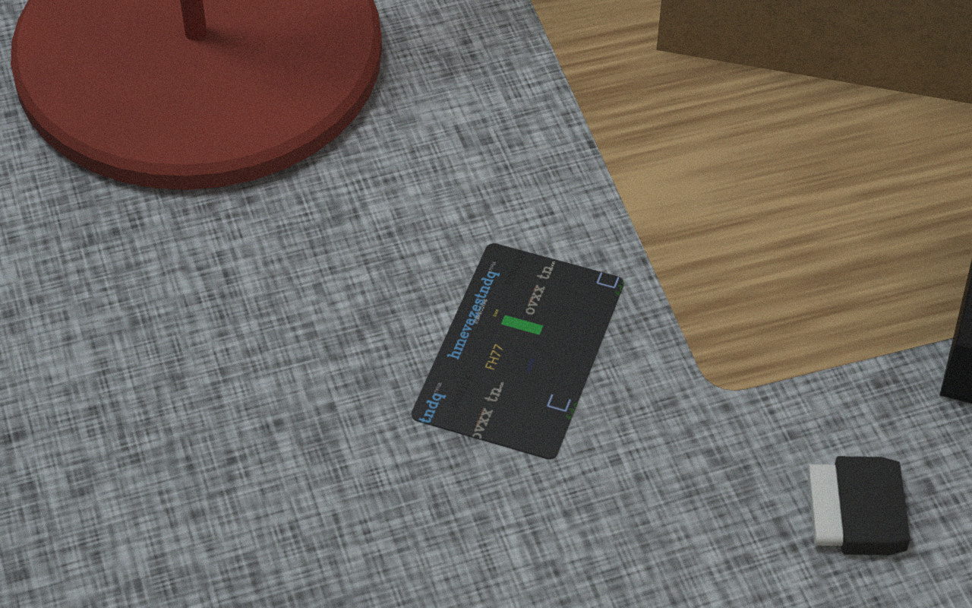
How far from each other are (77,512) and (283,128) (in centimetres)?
17.7

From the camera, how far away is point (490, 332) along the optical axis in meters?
0.738

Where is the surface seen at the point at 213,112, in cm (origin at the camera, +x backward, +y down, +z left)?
(-78.8, -7.4, 10.6)

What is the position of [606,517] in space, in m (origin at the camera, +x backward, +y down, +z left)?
(-0.691, 0.072, -0.041)

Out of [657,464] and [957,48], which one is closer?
[657,464]

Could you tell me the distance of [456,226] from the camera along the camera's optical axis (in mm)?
771

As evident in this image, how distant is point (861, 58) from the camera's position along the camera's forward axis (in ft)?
2.649

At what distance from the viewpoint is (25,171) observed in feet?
2.581

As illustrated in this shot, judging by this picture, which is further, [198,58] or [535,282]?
[198,58]

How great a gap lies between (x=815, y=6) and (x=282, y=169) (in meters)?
0.217

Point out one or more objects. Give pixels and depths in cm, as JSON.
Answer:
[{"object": "card", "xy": [519, 351], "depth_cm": 73.3}]

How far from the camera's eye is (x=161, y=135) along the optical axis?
780 mm

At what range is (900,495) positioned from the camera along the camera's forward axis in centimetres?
68.7

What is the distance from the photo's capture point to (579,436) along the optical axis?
28.00 inches

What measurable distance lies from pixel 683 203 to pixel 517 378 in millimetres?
105

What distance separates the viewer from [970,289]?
0.713 meters

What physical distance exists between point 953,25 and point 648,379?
0.190 metres

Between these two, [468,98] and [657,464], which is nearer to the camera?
[657,464]
